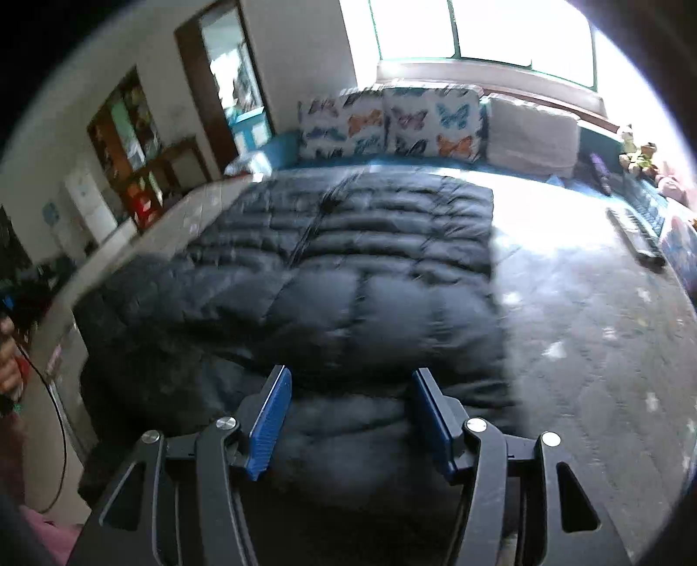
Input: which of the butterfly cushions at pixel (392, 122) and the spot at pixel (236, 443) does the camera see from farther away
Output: butterfly cushions at pixel (392, 122)
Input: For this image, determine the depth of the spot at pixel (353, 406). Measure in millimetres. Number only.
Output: 122
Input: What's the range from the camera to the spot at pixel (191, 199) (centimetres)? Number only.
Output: 61.8
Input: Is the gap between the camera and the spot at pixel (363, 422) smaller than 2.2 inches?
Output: no
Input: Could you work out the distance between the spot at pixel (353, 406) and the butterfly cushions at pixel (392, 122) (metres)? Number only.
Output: 1.770
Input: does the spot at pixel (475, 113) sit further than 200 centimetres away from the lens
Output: no
